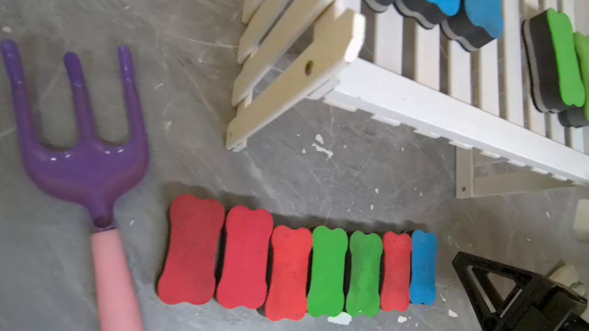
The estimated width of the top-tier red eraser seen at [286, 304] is 3.1 cm.
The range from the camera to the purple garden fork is 21.7 cm.
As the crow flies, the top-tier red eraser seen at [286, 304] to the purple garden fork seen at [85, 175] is 16.7 cm.
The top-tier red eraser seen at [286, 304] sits 26.2 cm from the camera.
